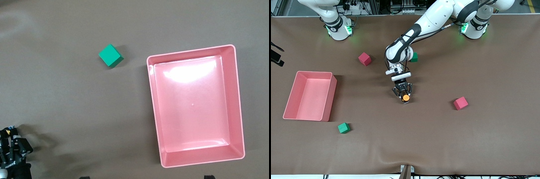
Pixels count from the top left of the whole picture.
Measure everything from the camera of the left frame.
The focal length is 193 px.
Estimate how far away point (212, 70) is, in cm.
61.3
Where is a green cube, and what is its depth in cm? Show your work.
Pixel: (110, 55)
Edge pixels: (104, 48), (117, 64)
Size in the image = √((117 − 104)² + (64 − 48)²) = 21 px
Actual size ≈ 6.1 cm
Depth = focal length × actual size / size in the image = 193 × 6.1 / 21 = 56.1 cm
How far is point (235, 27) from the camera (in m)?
0.595
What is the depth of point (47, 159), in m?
0.678
